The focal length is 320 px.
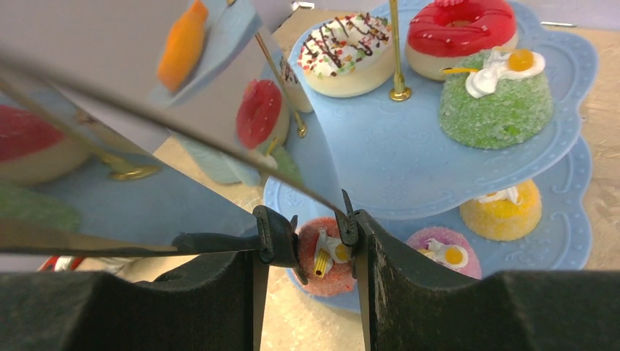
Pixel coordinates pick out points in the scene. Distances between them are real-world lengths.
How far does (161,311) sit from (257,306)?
0.059m

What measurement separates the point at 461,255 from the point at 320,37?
17.5cm

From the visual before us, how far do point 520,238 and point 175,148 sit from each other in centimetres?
40.5

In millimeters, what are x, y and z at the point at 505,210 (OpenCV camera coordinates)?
(132, 21, 219)

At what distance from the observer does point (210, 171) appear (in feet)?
1.153

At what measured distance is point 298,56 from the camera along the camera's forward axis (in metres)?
0.235

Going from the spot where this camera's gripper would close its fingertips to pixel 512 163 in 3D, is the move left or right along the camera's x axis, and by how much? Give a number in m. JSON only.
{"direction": "right", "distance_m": 0.093}

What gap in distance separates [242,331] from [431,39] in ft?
0.581

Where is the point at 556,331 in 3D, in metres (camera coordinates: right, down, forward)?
(0.023, 0.015, 0.030)

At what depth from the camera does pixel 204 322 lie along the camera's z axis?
0.056 meters

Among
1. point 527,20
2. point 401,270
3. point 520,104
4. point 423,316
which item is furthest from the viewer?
point 527,20

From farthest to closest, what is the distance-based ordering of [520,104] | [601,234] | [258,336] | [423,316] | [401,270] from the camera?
[601,234] → [520,104] → [258,336] → [401,270] → [423,316]

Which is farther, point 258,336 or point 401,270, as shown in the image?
point 258,336

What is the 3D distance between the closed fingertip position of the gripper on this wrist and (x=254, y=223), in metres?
0.039

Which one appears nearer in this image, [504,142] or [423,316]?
[423,316]

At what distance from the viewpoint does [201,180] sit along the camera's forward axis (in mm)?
377

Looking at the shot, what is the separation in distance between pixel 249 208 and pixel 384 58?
203mm

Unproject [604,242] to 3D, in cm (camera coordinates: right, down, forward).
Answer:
(19.7, 4.2, 21.4)

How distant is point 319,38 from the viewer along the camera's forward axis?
0.225 meters

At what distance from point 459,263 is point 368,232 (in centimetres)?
11.9

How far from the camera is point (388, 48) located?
0.655 feet

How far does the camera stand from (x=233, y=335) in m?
0.074

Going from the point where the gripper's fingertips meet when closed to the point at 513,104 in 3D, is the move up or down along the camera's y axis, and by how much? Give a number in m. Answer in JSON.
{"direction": "up", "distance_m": 0.050}

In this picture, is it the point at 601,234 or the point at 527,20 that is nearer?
the point at 527,20

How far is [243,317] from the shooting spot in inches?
3.28

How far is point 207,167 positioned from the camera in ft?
1.143

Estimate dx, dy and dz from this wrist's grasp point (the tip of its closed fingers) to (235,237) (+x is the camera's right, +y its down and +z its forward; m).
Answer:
(-0.024, 0.003, -0.048)
